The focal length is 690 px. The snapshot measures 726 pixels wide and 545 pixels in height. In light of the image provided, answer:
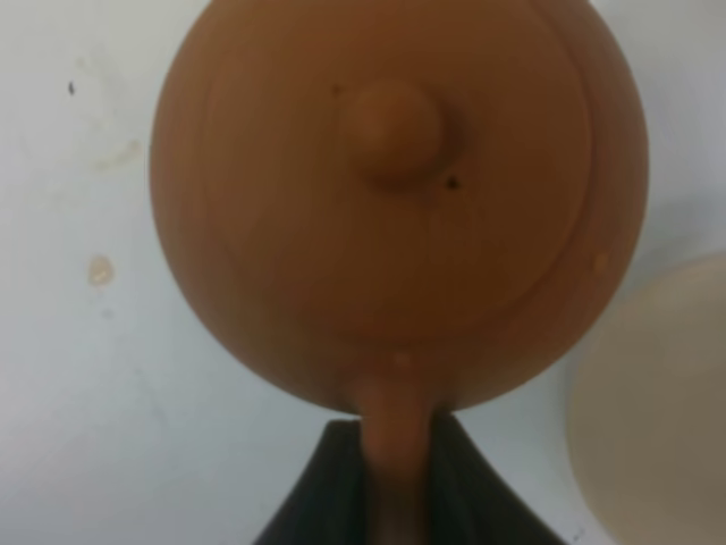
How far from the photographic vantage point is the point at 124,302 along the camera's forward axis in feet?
0.88

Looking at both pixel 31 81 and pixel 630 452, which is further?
pixel 31 81

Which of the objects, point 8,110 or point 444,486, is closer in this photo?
point 444,486

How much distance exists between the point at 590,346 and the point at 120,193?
18.4 centimetres

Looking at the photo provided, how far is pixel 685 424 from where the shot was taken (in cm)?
21.9

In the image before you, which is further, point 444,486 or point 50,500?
point 50,500

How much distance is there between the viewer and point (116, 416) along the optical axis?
268 millimetres

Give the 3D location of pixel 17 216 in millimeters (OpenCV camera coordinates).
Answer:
(-141, -23, 282)

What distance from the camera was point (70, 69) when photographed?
10.99 inches

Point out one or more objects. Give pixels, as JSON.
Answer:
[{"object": "teapot", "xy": [397, 193]}]

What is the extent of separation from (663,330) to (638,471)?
0.04 m

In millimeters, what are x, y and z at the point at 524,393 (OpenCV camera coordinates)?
(55, 41, 239)

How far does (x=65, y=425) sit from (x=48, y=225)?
3.12 inches

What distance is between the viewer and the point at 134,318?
26.8 cm

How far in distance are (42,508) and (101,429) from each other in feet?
0.13

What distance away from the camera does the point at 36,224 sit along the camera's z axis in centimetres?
28.0

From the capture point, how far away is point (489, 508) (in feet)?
0.28

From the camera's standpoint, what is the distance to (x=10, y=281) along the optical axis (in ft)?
0.92
